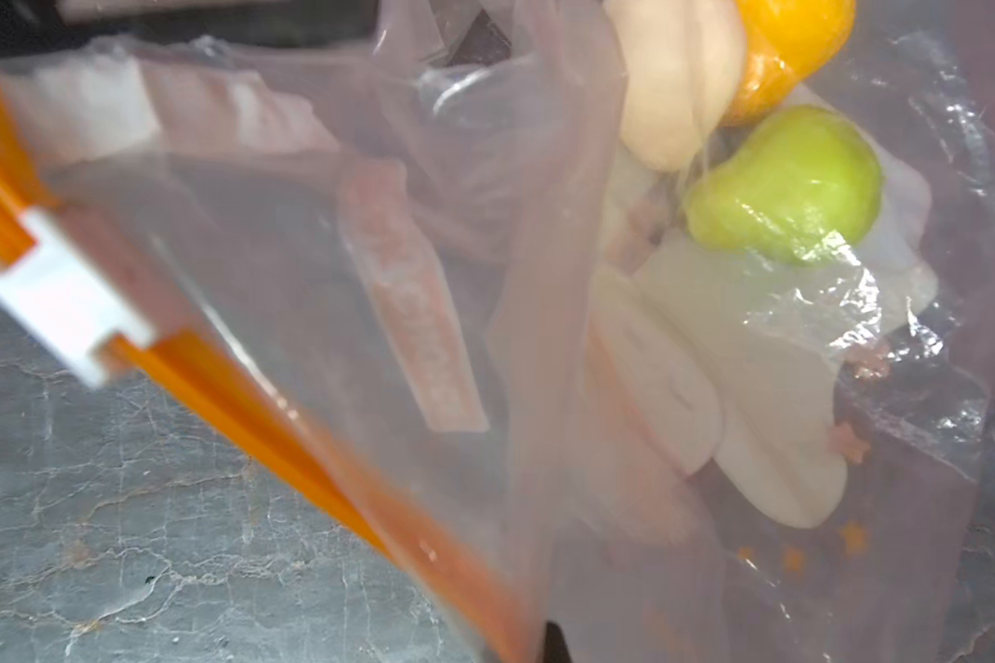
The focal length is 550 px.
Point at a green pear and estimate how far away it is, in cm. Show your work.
Position in the image: (791, 200)
Endpoints: (741, 146), (840, 253)
Span in the image = √((840 − 741)² + (253 − 146)²) = 146 px
Physical span ≈ 6.7 cm
Depth = focal length × physical span ÷ span in the image = 550 × 6.7 ÷ 146 = 25.2 cm
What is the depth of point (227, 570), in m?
0.234
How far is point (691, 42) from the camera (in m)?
0.246
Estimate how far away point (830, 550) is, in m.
0.280
